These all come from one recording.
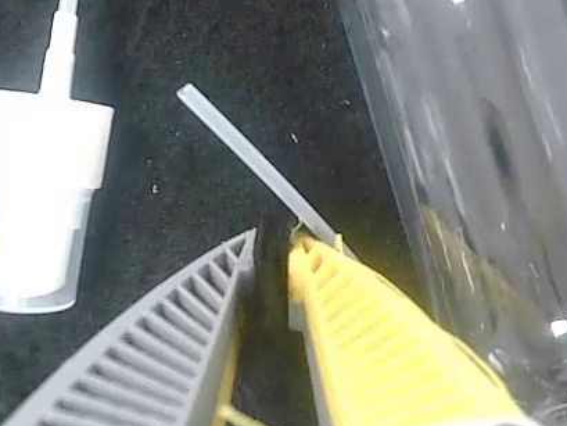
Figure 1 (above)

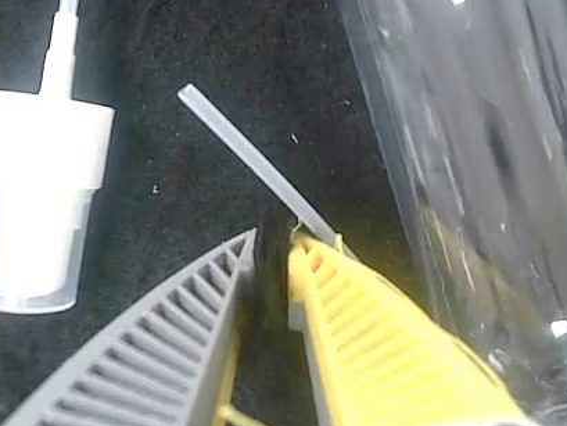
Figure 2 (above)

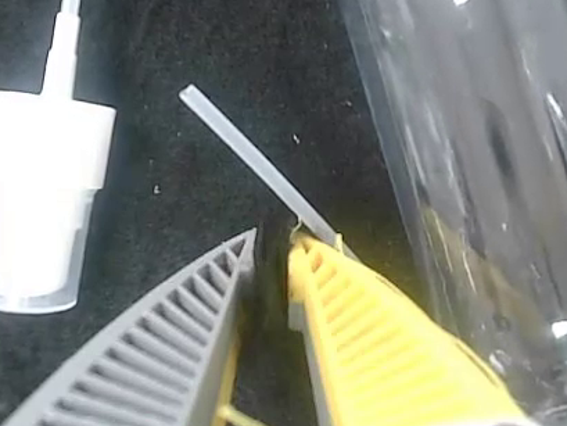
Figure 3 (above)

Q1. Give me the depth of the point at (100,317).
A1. 146 mm, roughly.

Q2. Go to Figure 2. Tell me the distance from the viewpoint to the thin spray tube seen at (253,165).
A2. Looks like 143 mm.

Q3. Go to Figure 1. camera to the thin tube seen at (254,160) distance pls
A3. Somewhere near 143 mm.

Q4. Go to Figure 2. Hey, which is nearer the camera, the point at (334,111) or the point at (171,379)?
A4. The point at (171,379), I think.

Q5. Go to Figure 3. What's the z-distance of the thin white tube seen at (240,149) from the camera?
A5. Approximately 144 mm.

